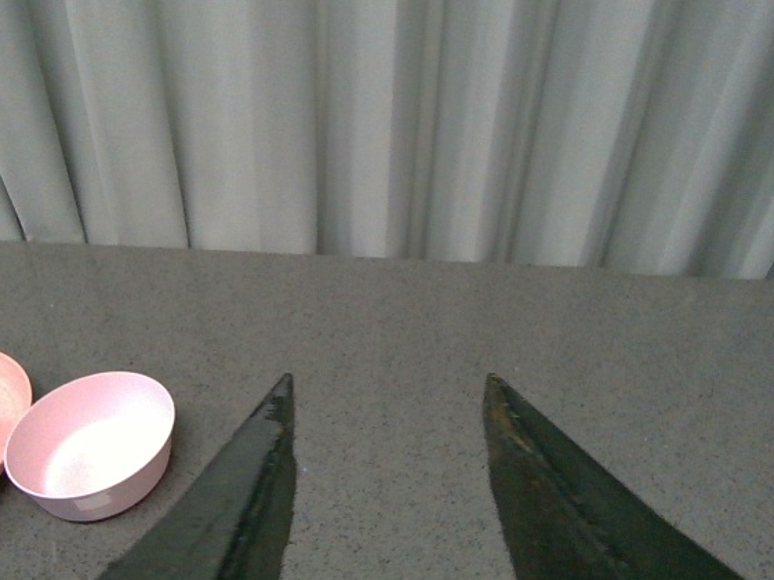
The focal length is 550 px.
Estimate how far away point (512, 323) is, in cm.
61.2
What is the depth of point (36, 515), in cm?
40.3
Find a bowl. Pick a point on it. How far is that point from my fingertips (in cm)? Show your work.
Where the fingertips would meet: pixel (376, 387), depth ≈ 10.0 cm
Bowl: pixel (88, 450), depth ≈ 44.3 cm
Forward = object depth - fingertip depth = 44.3 - 10.0 = 34.3 cm
Right of the fingertips ≈ -20.6 cm
Down from the fingertips ≈ 13.0 cm
Total distance = √(forward² + right² + down²) = √(34.3² + (-20.6)² + 13.0²) = 42.1 cm
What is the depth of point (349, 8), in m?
0.60
